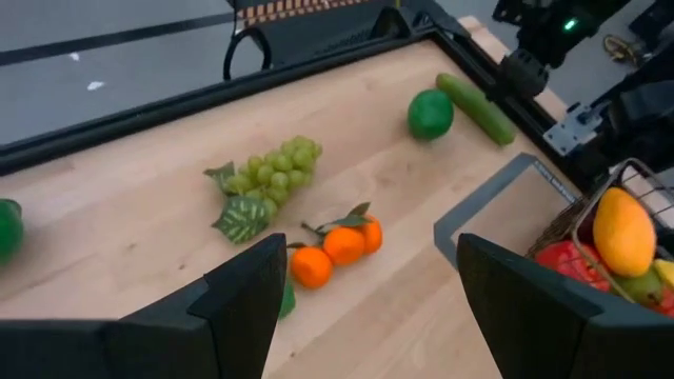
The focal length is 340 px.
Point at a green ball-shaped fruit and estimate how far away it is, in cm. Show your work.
Pixel: (432, 108)
Endpoints: (430, 90), (430, 139)
Size in pixels = 139 − 90 = 49 px
True size ≈ 7.2 cm
Depth = focal length × true size ÷ size in pixels = 340 × 7.2 ÷ 49 = 50.0 cm
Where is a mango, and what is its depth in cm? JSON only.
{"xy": [623, 230], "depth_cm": 39.3}
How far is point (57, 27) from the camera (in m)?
1.443
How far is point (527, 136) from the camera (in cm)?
60.6
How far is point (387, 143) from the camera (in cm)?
49.5
